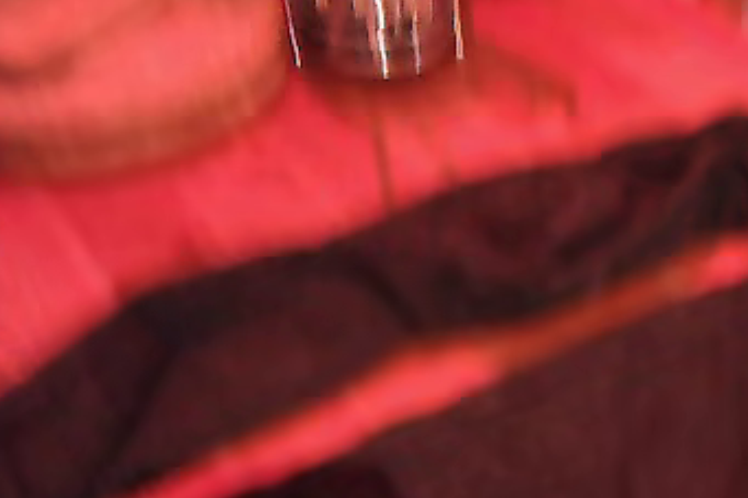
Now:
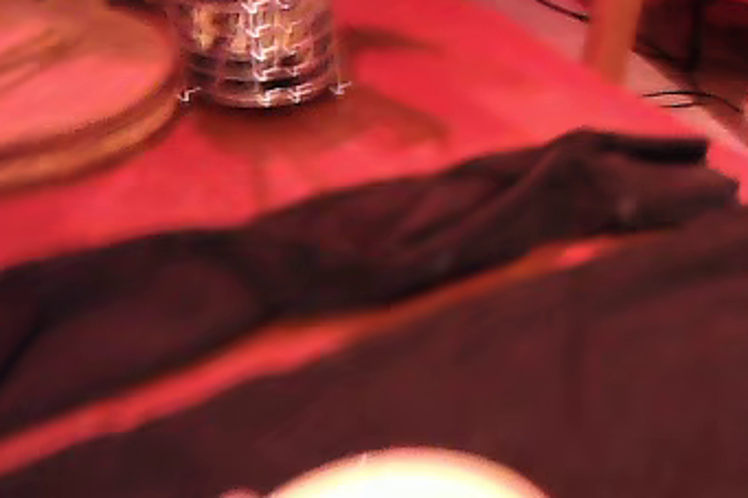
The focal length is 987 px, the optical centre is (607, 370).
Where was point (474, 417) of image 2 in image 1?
[639, 473]
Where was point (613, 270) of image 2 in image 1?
out of view
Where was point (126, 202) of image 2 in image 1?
[244, 187]
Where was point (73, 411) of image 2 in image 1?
[214, 454]
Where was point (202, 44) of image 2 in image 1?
[316, 0]
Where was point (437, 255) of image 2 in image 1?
[591, 276]
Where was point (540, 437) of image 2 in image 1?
out of view
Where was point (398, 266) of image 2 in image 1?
[550, 290]
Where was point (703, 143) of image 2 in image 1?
out of view
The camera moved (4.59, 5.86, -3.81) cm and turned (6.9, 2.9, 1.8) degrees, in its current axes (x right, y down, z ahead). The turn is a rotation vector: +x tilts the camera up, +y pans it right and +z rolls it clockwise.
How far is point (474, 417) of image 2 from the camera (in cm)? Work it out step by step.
In image 1: (639, 473)
Lens distortion: small
Corrected for the turn = (639, 473) rotated by (-6.9, -2.9, -1.8) degrees = (594, 595)
Disparity in y = 595 - 417 = 178 px
Pixels from centre = 595 - 370 = 225 px
Depth = (focal length * move down - pixels from centre * move ahead) / disparity = (987 * 5.86 - 225 * (-3.81)) / 178 = (5783.82 - (-857.25)) / 178 = 6641.07 / 178 = 37.3 cm
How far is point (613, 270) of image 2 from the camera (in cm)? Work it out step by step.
In image 1: out of view, so can't triangulate
Depth by eye ≈ 44.3 cm
